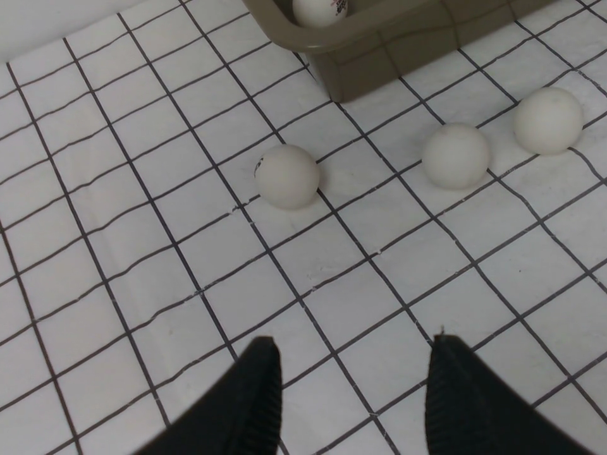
nearest to cam (the spot at pixel 465,337|the spot at pixel 256,112): spot at pixel 465,337
nearest to cam (the spot at pixel 398,299|the spot at pixel 92,121): spot at pixel 398,299
camera depth of the spot at pixel 94,245 (millimeters): 375
